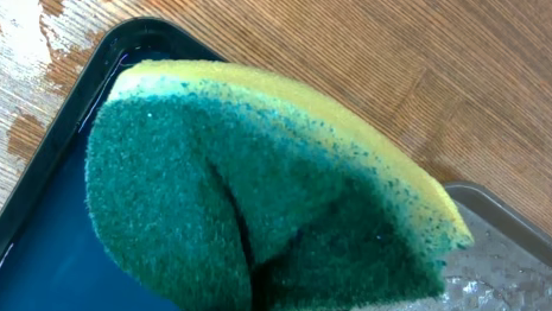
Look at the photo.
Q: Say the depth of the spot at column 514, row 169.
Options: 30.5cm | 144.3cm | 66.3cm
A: 30.5cm
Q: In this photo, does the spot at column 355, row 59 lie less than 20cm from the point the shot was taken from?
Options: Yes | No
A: No
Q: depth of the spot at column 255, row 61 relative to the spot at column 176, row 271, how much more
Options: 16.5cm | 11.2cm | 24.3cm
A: 16.5cm
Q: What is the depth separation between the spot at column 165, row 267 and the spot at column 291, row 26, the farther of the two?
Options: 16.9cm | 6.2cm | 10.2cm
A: 16.9cm
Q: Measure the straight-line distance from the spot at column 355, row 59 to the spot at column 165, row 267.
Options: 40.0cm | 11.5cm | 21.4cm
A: 21.4cm
